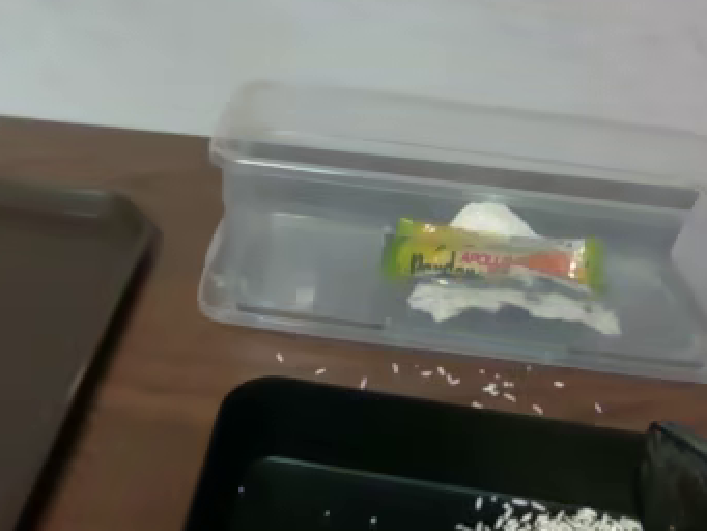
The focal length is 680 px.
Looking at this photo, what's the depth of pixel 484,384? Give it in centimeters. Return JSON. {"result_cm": 37.6}
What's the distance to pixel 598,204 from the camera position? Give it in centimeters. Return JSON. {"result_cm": 48.6}
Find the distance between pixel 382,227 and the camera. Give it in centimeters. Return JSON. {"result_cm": 48.0}
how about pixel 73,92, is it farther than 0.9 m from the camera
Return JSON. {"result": false}
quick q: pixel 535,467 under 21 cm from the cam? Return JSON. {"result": false}
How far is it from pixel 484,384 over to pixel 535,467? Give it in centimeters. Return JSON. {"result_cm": 7.4}
